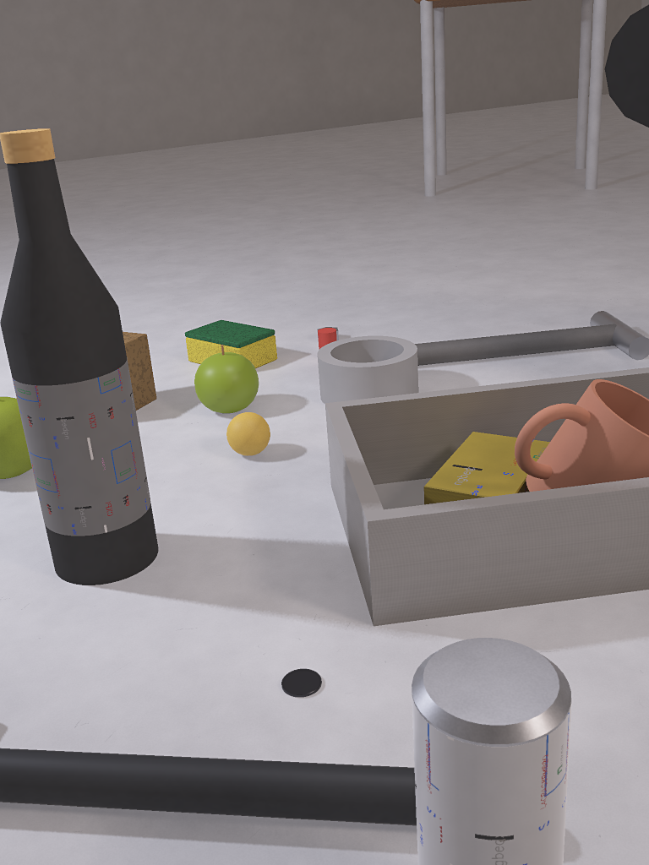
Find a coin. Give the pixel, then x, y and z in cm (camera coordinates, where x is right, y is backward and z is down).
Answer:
[301, 682], at (-1.3, -50.2, 14.3)

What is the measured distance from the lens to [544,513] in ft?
1.752

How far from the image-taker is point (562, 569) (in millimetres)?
552

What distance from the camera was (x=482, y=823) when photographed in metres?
0.286

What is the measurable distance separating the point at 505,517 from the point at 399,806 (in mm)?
196

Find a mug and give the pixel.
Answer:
(589, 439)

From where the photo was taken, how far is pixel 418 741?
29.6 cm

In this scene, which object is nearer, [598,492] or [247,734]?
[247,734]

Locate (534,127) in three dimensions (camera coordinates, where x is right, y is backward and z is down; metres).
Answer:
(0.884, -3.691, -1.286)

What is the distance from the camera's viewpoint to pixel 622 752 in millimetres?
439

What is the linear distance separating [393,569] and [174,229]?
5.159 ft

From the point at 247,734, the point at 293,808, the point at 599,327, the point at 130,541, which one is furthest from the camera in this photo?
the point at 599,327

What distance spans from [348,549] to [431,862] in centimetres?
33.6

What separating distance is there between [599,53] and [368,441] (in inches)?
63.58

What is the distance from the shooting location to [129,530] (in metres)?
0.614

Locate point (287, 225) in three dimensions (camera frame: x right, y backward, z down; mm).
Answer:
(-80, -1903, -448)

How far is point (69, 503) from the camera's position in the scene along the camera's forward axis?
592 millimetres

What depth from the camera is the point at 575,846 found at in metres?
0.390

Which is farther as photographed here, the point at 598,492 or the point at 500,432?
the point at 500,432
